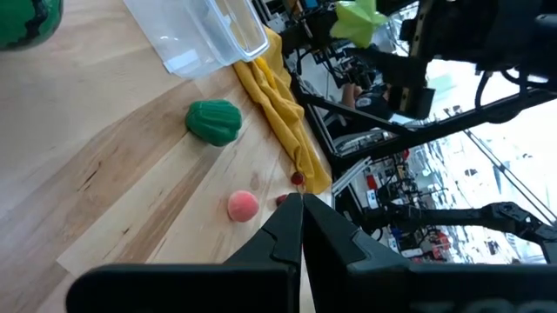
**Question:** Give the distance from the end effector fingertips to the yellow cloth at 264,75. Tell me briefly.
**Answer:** Estimated at 42.5 centimetres.

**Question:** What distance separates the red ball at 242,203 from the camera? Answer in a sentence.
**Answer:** I'd say 30.2 centimetres.

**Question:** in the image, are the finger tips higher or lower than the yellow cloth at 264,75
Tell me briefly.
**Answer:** The finger tips are lower in the image.

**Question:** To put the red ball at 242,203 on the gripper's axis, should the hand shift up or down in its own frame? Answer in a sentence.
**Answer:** Shift down.

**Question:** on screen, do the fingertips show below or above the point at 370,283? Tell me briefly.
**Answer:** In the photo, the fingertips are above the point at 370,283.

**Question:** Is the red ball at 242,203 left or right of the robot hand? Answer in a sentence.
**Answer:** I'm going with left.

